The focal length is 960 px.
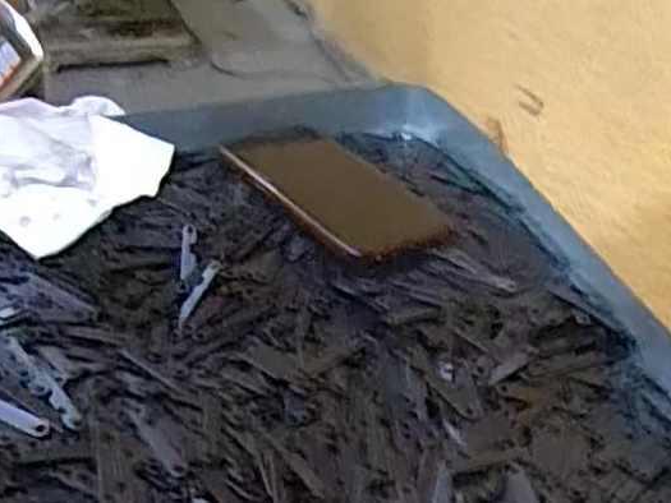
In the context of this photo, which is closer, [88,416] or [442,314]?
[88,416]

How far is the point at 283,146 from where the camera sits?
2.218ft

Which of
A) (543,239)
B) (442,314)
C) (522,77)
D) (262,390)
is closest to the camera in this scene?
(262,390)

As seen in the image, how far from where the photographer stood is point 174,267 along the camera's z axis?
1.796 feet

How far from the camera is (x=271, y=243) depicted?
0.572 metres

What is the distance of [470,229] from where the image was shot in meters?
0.593

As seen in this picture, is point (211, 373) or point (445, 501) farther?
point (211, 373)

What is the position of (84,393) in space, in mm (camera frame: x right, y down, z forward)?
(-121, 69, 463)

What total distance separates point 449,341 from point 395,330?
0.030 m

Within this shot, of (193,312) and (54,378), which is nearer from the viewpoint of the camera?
(54,378)

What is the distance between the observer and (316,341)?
1.683ft

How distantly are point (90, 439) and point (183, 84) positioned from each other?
2.513 m

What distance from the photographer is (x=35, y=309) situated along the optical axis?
50.9cm

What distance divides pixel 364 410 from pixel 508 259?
149 millimetres

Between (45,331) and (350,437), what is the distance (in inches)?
6.73

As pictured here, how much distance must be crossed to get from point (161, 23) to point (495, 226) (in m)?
2.408

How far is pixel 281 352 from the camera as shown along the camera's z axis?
0.504m

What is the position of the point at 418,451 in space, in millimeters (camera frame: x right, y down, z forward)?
(39, 95, 456)

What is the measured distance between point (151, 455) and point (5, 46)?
0.943 meters

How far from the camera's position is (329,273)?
0.551 meters

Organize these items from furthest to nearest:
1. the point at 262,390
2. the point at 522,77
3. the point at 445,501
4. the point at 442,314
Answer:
the point at 522,77
the point at 442,314
the point at 262,390
the point at 445,501

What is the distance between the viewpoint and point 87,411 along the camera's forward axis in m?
0.454

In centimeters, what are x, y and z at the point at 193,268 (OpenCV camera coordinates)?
(-8.1, 1.0, 54.7)
